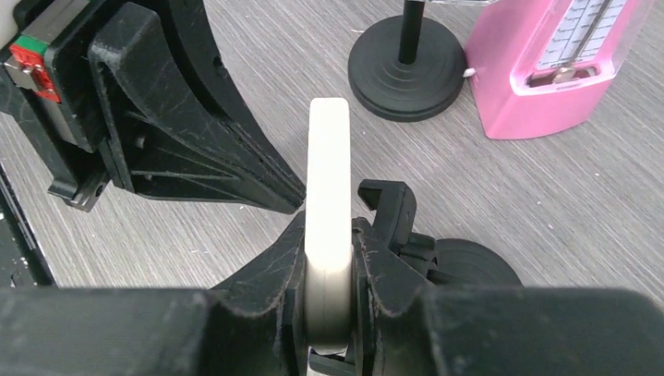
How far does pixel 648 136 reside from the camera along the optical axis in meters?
0.343

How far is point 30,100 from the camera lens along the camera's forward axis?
0.400 feet

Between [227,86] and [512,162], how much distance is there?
0.273 metres

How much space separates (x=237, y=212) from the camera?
364 mm

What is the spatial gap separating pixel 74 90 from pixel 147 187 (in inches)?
3.00

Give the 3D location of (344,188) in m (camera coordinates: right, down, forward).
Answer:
(0.004, 0.000, 0.109)

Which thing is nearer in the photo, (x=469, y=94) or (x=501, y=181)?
(x=501, y=181)

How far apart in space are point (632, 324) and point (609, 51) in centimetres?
32.3

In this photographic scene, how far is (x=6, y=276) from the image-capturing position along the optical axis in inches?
14.48

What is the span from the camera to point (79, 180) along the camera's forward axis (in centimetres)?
16.8

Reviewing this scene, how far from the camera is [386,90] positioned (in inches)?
14.27

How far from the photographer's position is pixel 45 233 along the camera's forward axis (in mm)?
378

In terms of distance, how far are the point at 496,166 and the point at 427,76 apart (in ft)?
0.337

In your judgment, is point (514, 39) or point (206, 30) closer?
point (206, 30)

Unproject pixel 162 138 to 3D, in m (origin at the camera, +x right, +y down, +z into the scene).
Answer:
(-0.073, -0.022, 0.173)

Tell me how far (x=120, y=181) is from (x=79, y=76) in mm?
70

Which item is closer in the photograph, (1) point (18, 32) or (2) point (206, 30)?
(1) point (18, 32)

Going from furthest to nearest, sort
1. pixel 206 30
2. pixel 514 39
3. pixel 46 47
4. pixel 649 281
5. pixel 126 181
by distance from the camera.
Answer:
pixel 649 281 > pixel 514 39 > pixel 126 181 > pixel 206 30 > pixel 46 47

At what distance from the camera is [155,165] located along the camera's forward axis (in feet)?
0.573

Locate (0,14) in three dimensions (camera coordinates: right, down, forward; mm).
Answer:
(-85, -45, 103)

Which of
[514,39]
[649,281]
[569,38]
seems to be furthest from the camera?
[649,281]

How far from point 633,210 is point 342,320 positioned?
0.336m

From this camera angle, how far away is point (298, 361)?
0.086 meters
